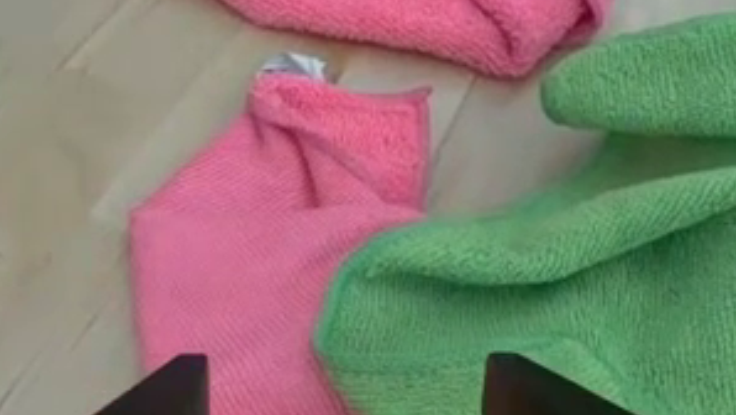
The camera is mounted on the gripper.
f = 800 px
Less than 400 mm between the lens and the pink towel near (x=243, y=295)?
Yes

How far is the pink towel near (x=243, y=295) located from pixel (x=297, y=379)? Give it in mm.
I'd say 33 mm.

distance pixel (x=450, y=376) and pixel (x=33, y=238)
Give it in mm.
~141 mm

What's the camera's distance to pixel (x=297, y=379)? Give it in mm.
218 mm, roughly.

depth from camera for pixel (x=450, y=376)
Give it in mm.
Its depth is about 202 mm.

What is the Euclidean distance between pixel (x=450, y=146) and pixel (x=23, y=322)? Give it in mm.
Around 163 mm.

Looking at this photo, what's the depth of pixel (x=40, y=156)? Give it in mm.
Roughly 269 mm from the viewpoint.

